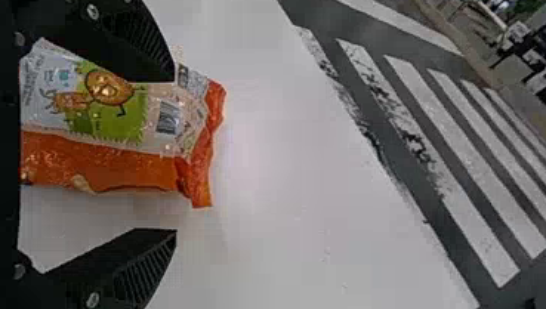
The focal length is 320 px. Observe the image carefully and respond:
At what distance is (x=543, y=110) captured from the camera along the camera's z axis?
6.00m

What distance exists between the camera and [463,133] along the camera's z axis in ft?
10.33

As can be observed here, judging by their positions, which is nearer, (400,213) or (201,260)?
(201,260)

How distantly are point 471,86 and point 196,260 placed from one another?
5.33m

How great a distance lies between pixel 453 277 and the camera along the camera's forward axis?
169.0 cm

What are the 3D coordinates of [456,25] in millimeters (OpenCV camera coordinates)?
(3917, -2753, 6613)

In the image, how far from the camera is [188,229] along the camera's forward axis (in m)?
0.29

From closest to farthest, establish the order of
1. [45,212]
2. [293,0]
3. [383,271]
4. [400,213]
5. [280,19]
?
[45,212] < [383,271] < [400,213] < [280,19] < [293,0]

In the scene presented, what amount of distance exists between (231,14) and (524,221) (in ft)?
10.42

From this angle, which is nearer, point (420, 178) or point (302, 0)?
point (420, 178)

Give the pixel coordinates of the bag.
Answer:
(117,123)

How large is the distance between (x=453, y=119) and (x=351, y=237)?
341.3 centimetres

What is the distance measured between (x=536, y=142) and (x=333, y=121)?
5681 millimetres

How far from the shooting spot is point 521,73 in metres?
5.30

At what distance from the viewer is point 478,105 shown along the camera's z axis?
4114mm

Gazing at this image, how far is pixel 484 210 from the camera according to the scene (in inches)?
93.40

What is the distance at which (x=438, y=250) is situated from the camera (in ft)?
5.80

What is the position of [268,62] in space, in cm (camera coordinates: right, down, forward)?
(-0.7, -15.2, 53.1)
